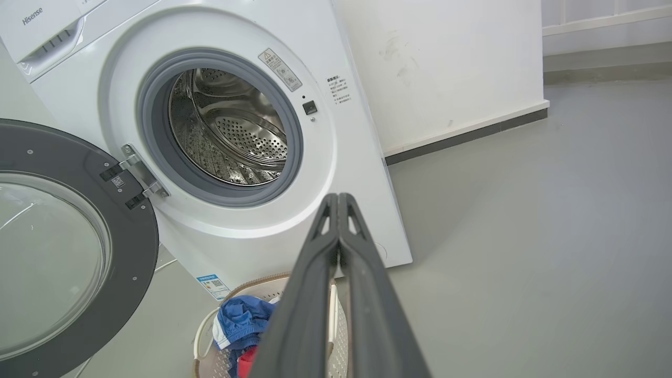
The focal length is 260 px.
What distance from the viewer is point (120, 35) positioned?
0.42m

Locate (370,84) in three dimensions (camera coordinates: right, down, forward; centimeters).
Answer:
(14.3, -39.7, 100.8)

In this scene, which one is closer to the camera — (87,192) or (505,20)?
(87,192)

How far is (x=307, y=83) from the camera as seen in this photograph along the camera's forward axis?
462 mm

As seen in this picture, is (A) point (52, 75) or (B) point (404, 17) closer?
(A) point (52, 75)

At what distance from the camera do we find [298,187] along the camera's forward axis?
582 millimetres

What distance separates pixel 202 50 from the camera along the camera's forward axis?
445 mm

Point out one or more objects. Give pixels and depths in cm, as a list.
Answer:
- door [68, 262]: 45.9 cm

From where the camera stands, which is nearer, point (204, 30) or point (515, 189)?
point (204, 30)

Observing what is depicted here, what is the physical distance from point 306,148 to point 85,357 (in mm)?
604

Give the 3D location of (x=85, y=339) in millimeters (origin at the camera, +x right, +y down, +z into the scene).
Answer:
(-488, 304, 481)

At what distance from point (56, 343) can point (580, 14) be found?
221.0 cm

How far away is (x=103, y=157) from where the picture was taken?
0.51m

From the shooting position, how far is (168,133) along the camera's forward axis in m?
0.59

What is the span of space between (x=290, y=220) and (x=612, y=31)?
5.997 ft

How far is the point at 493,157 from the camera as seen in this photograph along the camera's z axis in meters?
0.95

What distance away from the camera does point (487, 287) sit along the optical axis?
576mm

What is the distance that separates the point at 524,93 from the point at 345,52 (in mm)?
937
